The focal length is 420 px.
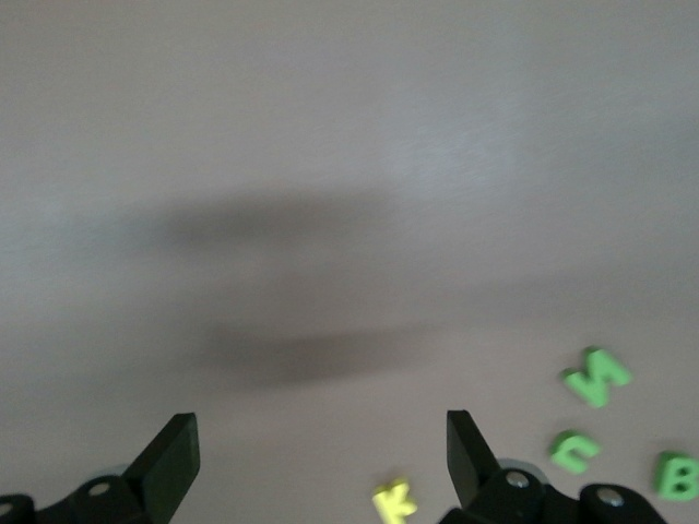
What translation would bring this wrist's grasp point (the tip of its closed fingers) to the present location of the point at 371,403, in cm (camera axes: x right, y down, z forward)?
(2.3, 2.9, 10.4)

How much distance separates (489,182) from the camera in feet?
0.80

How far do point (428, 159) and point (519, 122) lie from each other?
5.4cm

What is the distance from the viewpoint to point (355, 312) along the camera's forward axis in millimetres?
260

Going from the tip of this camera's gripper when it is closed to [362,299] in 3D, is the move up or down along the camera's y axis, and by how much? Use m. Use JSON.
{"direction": "up", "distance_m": 0.038}

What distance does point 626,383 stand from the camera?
0.26 meters

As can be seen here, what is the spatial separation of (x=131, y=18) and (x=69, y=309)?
17.2 centimetres

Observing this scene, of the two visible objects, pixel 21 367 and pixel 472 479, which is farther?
pixel 21 367

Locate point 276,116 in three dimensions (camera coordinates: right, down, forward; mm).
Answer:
(-43, -83, 238)

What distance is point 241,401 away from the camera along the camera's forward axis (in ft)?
0.88

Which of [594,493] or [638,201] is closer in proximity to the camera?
[594,493]

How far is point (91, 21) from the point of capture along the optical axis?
0.750 feet

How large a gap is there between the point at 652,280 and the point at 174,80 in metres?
0.30

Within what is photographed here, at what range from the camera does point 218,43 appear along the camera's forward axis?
0.757 ft

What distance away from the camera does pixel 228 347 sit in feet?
0.86

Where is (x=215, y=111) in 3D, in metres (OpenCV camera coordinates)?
(-0.077, -0.086, 0.237)

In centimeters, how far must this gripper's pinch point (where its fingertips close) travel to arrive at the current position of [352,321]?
10.0

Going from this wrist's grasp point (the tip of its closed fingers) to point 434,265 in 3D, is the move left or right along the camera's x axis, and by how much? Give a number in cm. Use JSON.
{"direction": "right", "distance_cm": 6.0}

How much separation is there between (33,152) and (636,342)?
37.2 centimetres

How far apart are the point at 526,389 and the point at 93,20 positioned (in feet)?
1.08

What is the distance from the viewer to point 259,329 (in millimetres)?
261

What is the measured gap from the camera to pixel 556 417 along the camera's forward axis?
263mm

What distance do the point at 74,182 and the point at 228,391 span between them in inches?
6.05

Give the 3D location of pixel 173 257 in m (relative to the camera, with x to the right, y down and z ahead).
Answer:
(-0.106, -0.004, 0.250)

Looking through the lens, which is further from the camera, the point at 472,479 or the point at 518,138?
the point at 518,138
